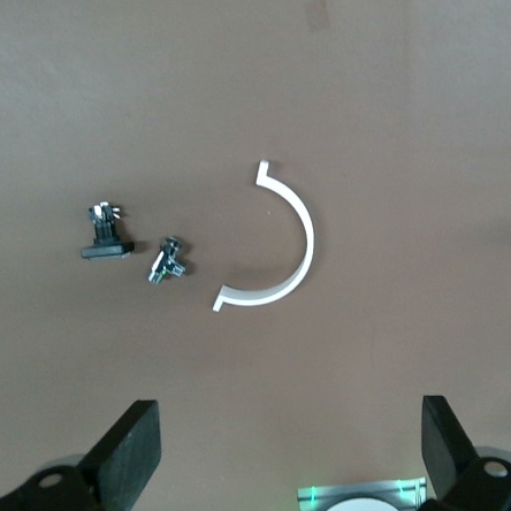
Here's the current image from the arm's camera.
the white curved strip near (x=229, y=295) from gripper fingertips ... 15.7 inches.
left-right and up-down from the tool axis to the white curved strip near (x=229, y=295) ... Left: 4.1 inches; down: 1.6 inches.
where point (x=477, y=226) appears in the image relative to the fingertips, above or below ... Above.
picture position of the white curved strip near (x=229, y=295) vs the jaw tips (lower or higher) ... Higher.
